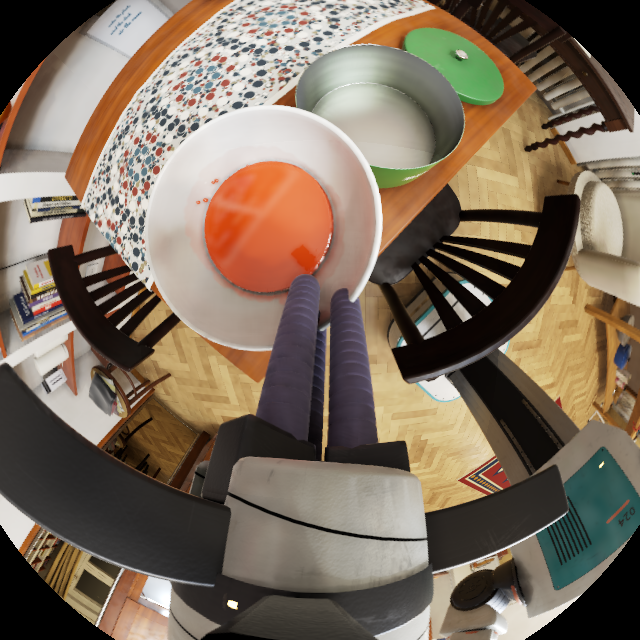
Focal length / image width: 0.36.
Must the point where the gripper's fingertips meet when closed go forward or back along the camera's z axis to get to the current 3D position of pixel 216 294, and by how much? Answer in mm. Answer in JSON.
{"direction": "forward", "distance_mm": 20}

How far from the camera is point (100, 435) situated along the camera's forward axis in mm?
851

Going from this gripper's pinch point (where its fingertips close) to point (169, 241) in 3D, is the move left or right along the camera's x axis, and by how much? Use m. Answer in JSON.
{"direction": "left", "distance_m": 0.110}

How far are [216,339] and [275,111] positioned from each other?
0.468 ft

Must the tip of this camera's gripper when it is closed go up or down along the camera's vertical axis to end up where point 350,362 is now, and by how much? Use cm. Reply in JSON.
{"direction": "down", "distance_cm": 3.0}

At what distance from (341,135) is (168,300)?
14.4 cm

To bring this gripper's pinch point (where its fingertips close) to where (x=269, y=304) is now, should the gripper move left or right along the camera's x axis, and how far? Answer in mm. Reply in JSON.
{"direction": "left", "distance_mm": 38}

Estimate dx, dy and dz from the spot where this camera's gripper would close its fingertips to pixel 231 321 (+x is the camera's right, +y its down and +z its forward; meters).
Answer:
(-0.063, 0.015, 0.012)

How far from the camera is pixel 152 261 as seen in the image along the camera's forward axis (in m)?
0.122

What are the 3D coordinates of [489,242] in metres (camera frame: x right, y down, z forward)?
(0.359, -0.164, 0.373)

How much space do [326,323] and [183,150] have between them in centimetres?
14.4

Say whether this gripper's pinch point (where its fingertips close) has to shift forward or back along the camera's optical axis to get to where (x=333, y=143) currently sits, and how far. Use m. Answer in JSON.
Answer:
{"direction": "back", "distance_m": 0.039}

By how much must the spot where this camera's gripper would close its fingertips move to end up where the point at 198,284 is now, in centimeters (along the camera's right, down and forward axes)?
(-9.2, -1.3, 1.3)

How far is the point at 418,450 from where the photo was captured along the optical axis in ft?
4.677

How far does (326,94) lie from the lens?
0.632 ft

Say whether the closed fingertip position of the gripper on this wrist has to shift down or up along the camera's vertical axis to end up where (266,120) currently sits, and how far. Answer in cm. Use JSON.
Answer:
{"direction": "up", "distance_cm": 10.6}

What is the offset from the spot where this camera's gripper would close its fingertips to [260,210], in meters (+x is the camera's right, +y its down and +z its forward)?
(-0.043, -0.064, 0.006)

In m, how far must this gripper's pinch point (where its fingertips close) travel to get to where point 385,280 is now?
0.483

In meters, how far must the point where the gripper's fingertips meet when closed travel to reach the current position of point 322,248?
0.038

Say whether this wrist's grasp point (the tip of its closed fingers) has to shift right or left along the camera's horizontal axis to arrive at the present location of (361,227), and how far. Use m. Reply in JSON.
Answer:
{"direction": "right", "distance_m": 0.023}
